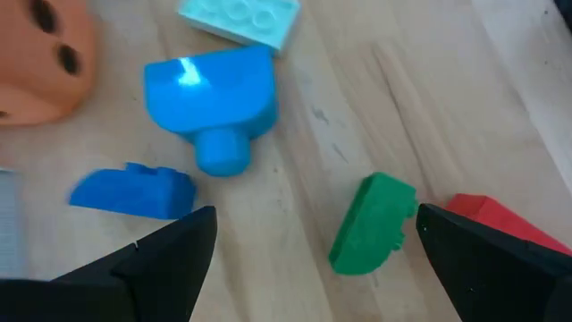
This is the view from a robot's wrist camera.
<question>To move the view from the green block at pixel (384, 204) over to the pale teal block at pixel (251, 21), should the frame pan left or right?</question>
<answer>left</answer>
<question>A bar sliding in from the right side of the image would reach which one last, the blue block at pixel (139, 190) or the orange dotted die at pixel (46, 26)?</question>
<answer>the orange dotted die</answer>
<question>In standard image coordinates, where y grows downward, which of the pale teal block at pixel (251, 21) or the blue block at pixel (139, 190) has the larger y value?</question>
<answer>the blue block</answer>
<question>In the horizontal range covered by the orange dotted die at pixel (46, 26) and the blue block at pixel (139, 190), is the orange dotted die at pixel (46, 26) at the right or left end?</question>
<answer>left</answer>
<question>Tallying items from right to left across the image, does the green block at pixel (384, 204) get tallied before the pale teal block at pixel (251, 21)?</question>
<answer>yes</answer>
